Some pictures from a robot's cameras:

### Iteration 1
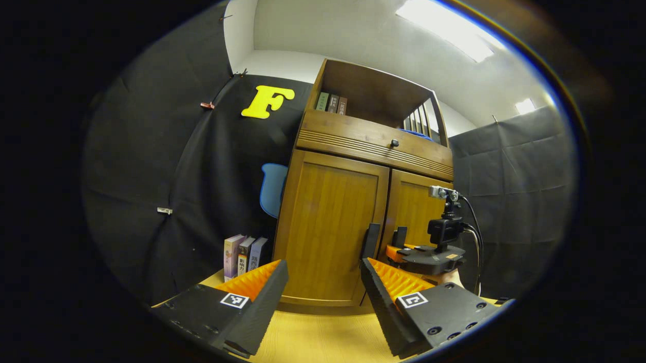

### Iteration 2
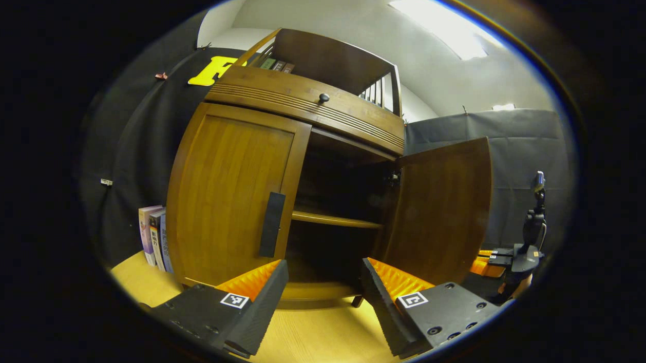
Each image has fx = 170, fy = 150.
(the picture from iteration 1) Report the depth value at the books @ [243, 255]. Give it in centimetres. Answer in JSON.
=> {"estimate_cm": 45}
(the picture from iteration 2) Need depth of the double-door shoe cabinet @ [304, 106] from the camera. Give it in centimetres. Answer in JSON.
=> {"estimate_cm": 35}
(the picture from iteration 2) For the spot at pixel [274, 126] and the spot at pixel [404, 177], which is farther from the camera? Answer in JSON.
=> {"estimate": "spot at pixel [404, 177]"}
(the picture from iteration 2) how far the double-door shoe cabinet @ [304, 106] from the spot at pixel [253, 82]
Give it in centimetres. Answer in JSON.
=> {"estimate_cm": 15}
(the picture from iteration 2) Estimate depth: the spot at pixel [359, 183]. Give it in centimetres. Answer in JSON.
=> {"estimate_cm": 61}
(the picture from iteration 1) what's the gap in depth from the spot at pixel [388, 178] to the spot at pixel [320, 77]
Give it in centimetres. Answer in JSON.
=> {"estimate_cm": 11}
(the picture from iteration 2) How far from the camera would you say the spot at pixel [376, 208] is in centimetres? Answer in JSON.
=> {"estimate_cm": 47}
